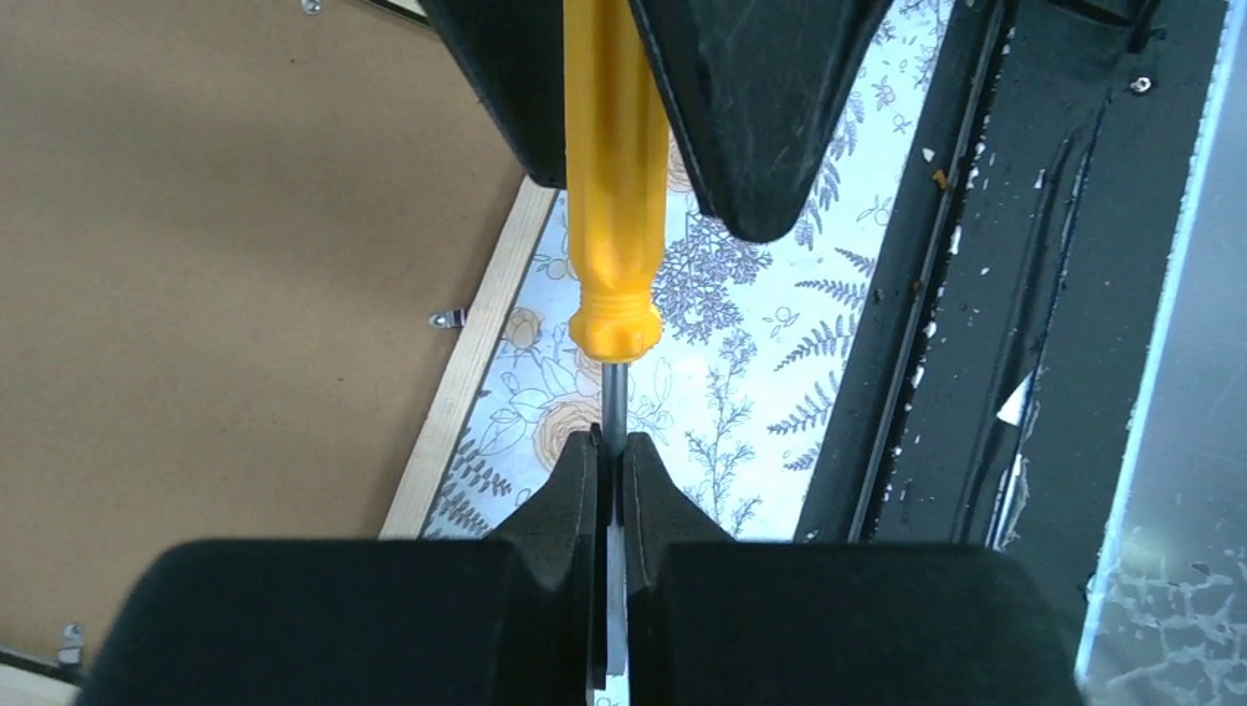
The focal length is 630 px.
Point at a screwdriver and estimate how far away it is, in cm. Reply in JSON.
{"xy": [612, 103], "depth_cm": 9.7}
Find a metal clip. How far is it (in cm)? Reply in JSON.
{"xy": [447, 319], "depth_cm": 27.7}
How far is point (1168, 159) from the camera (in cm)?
33.6
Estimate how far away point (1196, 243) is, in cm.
33.7
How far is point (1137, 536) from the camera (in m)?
0.321
